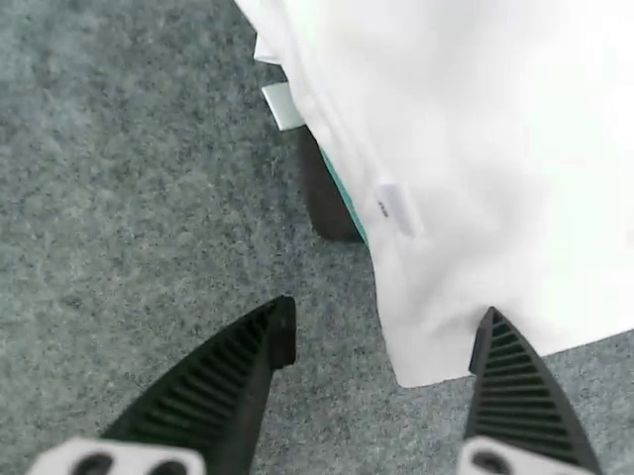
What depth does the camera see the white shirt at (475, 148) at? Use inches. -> Approximately 4.7 inches.
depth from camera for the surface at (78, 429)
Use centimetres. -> Maybe 17.8 centimetres.
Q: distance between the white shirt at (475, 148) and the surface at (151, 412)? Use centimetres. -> It's about 9.9 centimetres.
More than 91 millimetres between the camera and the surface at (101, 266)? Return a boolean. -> true
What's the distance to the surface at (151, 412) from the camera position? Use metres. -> 0.084 metres.
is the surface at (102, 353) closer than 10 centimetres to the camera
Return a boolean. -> false
